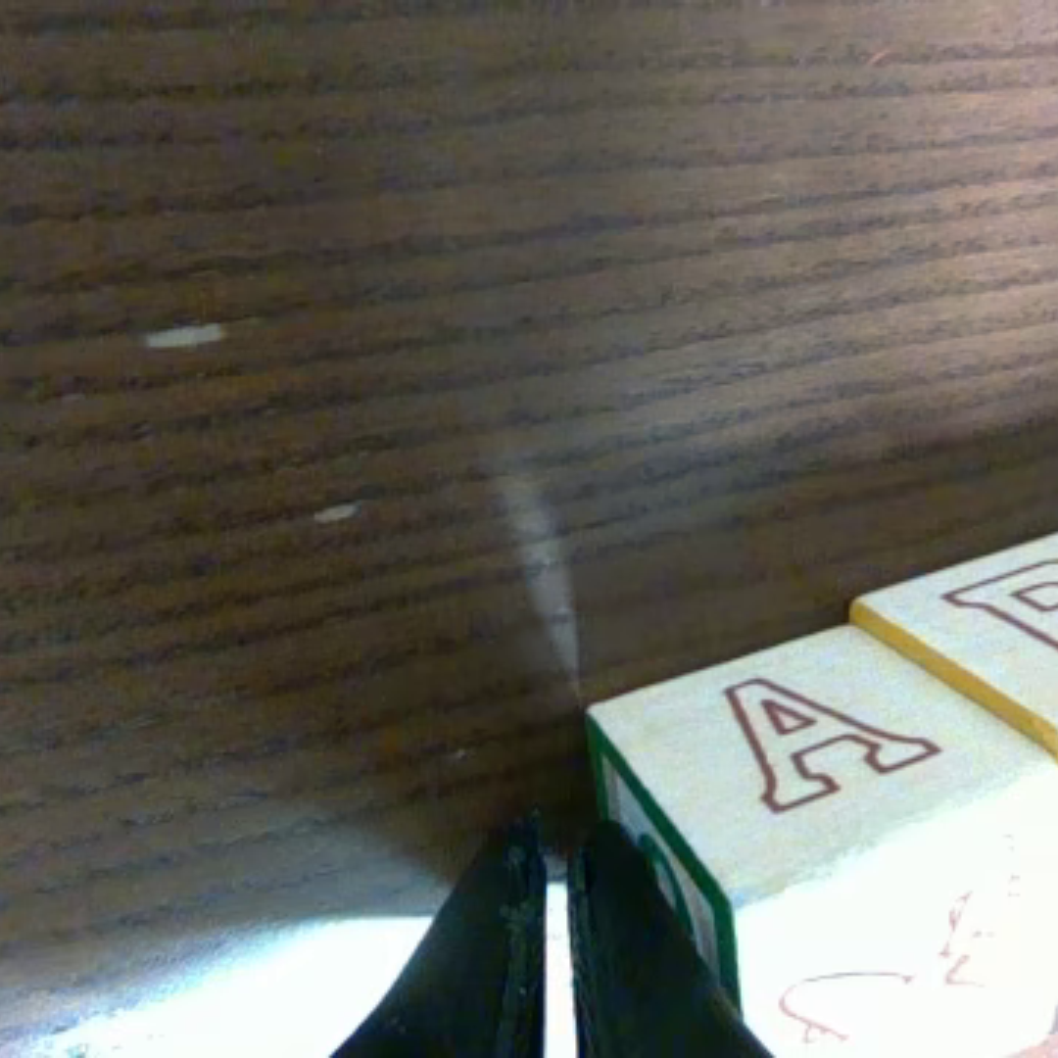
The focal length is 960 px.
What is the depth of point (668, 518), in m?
0.091
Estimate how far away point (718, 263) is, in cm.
8.4
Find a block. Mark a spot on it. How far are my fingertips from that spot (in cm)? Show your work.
Where the fingertips would meet: at (546, 869), depth: about 9.5 cm
Block: at (815, 783), depth: about 7.8 cm
Ahead = object depth - fingertip depth = 7.8 - 9.5 = -1.7 cm
Right of the fingertips: about 2.2 cm
Down from the fingertips: about -1.3 cm
Distance = sqrt(ahead^2 + right^2 + down^2) = sqrt((-1.7)^2 + 2.2^2 + (-1.3)^2) = 3.1 cm
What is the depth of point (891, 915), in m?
0.073
